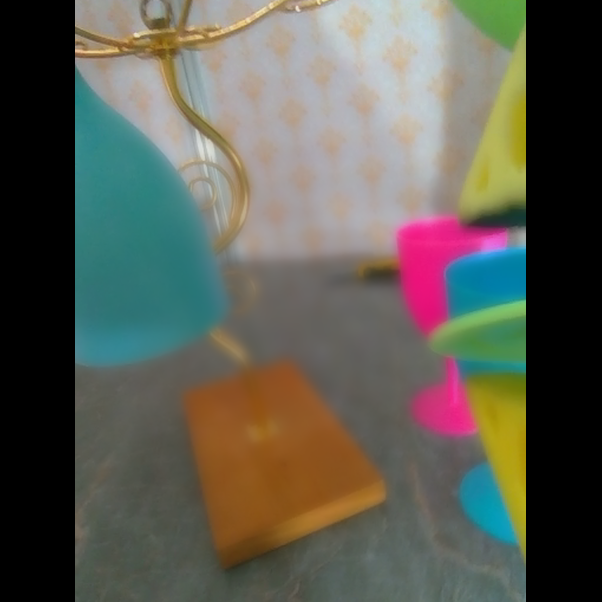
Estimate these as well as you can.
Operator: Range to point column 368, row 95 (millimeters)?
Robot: 831 mm
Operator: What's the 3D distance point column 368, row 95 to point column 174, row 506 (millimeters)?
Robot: 741 mm
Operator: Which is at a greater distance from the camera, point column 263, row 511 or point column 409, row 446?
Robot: point column 409, row 446
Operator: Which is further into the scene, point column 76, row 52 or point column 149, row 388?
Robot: point column 149, row 388
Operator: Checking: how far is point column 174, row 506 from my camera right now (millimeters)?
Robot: 361 mm
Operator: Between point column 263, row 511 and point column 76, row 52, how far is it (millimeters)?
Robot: 316 mm
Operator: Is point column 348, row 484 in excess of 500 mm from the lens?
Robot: no
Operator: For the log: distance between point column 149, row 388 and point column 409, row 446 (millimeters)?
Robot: 316 mm
